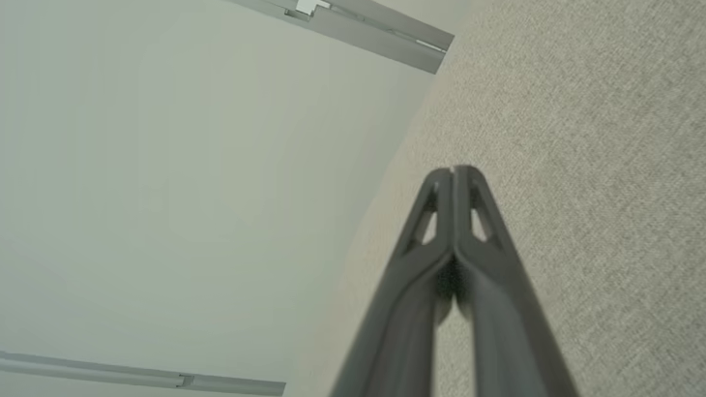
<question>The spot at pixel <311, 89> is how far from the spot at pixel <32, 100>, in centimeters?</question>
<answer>38.4 centimeters</answer>
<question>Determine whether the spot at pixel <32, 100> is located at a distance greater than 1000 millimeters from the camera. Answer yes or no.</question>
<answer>no</answer>
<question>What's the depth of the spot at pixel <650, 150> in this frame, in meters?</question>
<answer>0.162 meters</answer>
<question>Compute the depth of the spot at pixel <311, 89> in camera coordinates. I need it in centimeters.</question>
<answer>75.1 centimeters</answer>
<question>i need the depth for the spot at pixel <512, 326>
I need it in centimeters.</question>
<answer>6.5 centimeters</answer>
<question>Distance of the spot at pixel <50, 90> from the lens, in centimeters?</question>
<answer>72.5 centimeters</answer>
